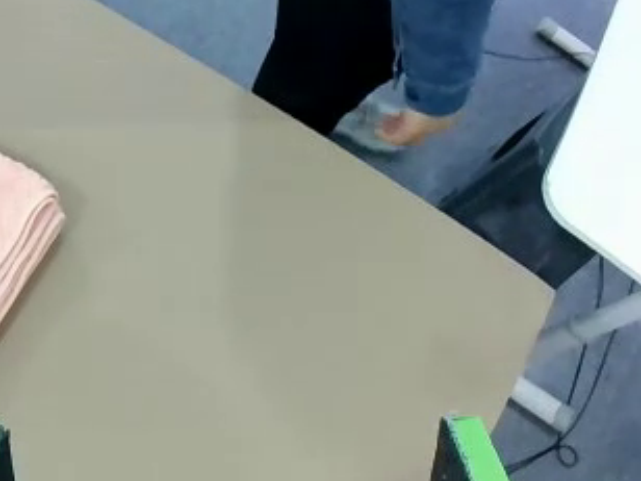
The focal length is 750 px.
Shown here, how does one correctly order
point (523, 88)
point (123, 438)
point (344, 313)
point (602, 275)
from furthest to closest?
point (523, 88) > point (602, 275) > point (344, 313) > point (123, 438)

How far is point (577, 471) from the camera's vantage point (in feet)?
5.66

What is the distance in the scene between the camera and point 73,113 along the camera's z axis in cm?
77.6

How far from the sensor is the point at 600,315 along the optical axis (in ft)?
3.87

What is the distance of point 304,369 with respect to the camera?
0.75 metres

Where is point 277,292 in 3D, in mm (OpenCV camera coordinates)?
(-43, 53, 766)

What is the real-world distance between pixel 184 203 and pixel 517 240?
45.72 inches

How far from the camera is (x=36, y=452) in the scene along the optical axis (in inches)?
26.06

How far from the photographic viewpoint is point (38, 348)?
2.275ft

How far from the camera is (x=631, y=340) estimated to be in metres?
1.87

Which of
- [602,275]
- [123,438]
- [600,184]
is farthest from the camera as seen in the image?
[602,275]

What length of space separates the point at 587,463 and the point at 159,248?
55.08 inches

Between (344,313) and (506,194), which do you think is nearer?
(344,313)

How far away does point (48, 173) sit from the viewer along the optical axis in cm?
74.9

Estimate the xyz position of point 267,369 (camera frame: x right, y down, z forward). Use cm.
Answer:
(-5.1, 12.8, 73.9)

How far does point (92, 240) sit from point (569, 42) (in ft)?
5.92

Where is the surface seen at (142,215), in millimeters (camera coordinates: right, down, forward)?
(-182, -26, 758)

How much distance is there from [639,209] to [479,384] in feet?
1.09

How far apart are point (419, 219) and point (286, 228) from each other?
15.0cm

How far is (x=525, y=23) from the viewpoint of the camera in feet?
7.08

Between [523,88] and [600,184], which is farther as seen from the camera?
[523,88]

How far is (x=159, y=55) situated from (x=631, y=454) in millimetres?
1562
